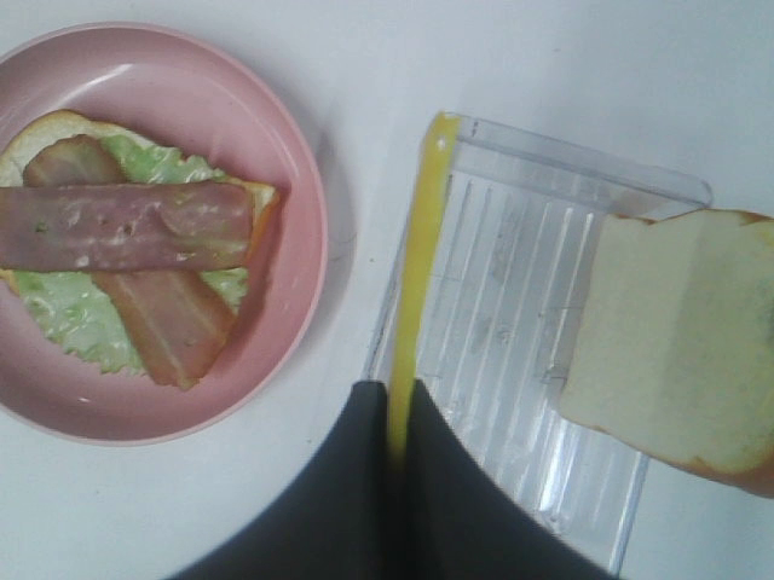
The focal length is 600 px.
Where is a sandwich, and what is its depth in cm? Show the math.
Location: (130, 238)
Edges: (72, 355), (154, 143)
Size in pixels = sqrt((154 - 72)^2 + (355 - 143)^2) = 227 px
True size ≈ 11.0 cm
Distance = focal length * true size / size in pixels = 600 * 11.0 / 227 = 29.1 cm
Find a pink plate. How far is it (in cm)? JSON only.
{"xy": [151, 79], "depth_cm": 31.6}
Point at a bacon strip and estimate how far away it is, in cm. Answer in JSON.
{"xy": [178, 320], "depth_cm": 29.1}
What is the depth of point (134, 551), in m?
0.321
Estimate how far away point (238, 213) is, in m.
0.291
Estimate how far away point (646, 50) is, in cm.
32.0
